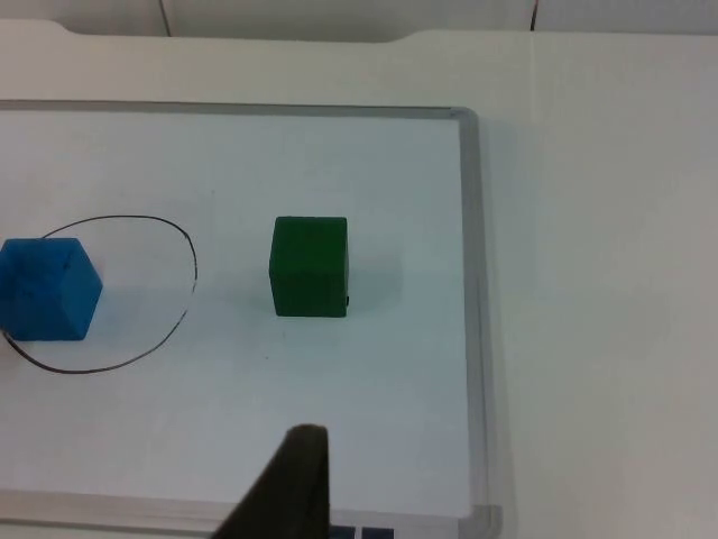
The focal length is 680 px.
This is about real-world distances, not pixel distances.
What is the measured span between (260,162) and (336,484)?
29.5 cm

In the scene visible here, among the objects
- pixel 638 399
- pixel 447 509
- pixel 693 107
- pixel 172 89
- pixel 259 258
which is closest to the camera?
pixel 447 509

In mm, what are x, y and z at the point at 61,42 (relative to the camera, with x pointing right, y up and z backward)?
(-311, 258, -722)

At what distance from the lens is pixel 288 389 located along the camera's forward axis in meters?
0.433

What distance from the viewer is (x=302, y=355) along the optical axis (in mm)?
449

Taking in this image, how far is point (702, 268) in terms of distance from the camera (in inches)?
19.14

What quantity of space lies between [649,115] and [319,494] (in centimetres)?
59.3

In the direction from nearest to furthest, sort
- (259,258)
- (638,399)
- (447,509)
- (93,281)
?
(447,509)
(638,399)
(93,281)
(259,258)

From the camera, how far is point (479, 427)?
0.412 m

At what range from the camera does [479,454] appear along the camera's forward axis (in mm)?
401

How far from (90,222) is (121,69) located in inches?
8.76

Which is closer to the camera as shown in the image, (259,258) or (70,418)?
(70,418)

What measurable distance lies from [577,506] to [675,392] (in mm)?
103

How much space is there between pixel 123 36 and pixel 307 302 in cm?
43.8

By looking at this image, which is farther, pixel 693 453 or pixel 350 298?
pixel 350 298

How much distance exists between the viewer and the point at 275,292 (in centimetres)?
44.8

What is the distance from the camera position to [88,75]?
679 mm

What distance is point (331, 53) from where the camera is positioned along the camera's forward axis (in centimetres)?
68.7

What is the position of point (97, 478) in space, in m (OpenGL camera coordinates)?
(-0.152, -0.111, -0.401)

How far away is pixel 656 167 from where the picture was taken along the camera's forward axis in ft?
1.826

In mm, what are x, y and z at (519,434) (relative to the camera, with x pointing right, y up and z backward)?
(97, -87, -410)

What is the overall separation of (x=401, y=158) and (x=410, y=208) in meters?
0.060

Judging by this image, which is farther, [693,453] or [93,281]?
[93,281]
